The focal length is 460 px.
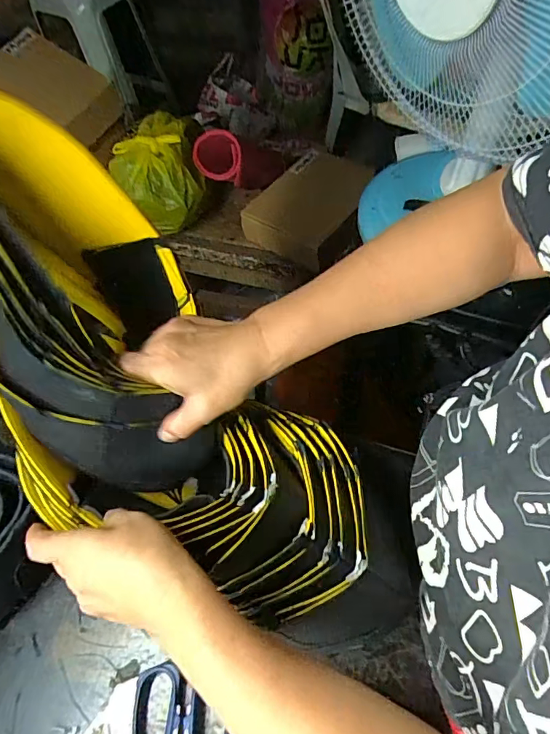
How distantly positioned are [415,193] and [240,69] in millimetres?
1518

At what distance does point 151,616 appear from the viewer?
11.37 inches

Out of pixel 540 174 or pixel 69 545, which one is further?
pixel 69 545

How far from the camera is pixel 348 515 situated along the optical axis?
365 mm

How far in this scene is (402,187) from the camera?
761 millimetres

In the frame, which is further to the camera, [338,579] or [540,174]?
[338,579]

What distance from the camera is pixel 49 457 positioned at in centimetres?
37.9

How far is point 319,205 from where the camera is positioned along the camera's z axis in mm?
1008

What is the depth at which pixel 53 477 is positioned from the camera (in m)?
0.375

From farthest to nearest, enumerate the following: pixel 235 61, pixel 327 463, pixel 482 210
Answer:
pixel 235 61 → pixel 327 463 → pixel 482 210

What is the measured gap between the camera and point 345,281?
347 mm

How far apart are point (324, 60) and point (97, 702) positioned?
84.57 inches

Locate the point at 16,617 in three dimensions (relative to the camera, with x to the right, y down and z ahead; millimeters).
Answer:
(-246, 238, 449)

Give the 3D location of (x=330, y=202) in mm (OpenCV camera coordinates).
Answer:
(123, -364, 1021)

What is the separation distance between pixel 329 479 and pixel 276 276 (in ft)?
2.454

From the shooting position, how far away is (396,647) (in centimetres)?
40.2

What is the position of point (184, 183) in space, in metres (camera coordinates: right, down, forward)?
(-0.190, -0.386, 0.980)

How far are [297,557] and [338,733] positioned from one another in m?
0.129

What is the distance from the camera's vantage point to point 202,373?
0.348 metres

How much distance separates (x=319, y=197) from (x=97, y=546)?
0.883 meters

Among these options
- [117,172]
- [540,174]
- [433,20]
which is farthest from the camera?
[117,172]

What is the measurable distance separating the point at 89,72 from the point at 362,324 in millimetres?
1031

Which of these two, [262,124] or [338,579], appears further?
[262,124]
